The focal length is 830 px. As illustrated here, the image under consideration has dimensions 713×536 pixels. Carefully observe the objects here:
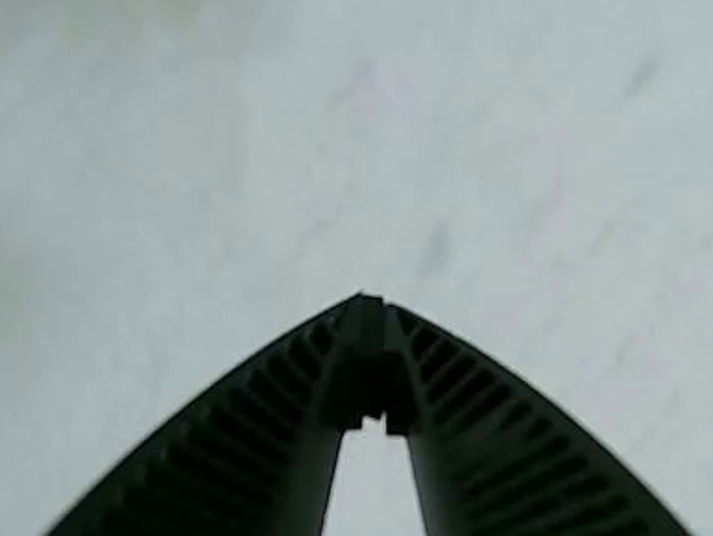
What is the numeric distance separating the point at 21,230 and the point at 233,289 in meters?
0.05

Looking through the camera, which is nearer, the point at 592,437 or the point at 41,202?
the point at 592,437

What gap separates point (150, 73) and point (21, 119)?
0.093 ft

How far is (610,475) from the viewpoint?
0.298 feet

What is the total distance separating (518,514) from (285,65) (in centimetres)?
12.5

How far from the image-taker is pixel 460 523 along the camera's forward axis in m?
0.09

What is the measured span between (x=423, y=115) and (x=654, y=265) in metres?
0.07

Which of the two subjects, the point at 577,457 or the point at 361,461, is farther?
the point at 361,461

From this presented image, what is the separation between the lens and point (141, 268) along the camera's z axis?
191 mm

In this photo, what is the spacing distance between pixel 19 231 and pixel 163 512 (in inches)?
4.50

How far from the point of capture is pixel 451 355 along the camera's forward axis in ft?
0.38

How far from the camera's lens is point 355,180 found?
0.19 m

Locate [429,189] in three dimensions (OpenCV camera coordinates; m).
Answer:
(0.017, -0.018, 0.195)

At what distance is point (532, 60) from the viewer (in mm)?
191

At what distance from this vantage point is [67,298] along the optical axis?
19.0cm

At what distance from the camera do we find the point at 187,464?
3.80 inches

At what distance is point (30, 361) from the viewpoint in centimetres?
19.2

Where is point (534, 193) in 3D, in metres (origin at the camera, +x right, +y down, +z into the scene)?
(0.043, -0.018, 0.198)

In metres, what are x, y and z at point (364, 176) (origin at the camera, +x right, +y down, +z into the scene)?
(0.002, -0.021, 0.192)

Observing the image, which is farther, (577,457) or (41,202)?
(41,202)

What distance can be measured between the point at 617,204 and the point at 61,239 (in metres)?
0.13
